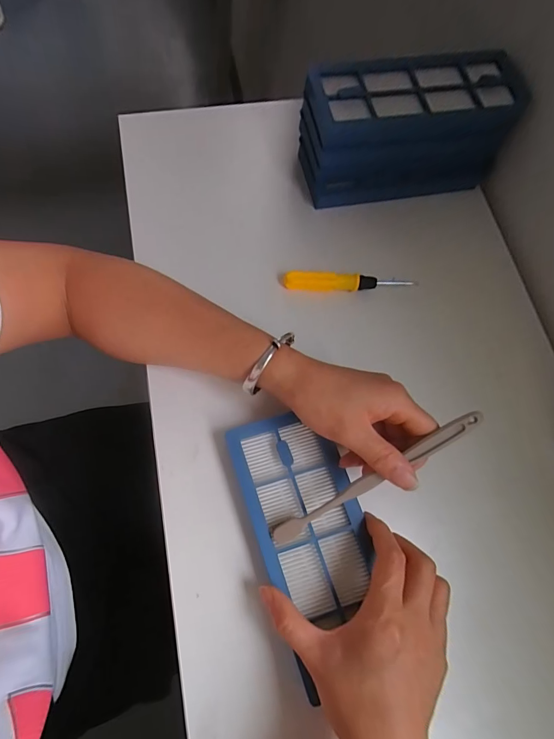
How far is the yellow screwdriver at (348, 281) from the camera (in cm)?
36.3
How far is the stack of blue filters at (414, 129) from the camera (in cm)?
37.7
